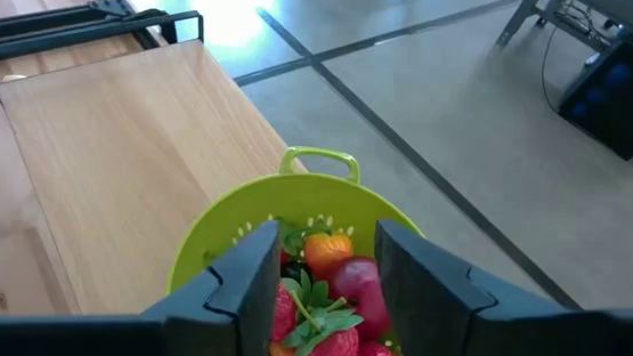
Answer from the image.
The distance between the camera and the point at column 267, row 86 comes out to 2.00 m.
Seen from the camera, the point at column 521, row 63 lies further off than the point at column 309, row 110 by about 0.75 m.
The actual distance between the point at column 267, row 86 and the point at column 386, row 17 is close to 1.23 m.
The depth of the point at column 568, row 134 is 2.31 m.
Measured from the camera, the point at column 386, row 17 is 2.70 m away.
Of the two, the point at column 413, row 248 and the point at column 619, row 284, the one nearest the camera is the point at column 413, row 248.
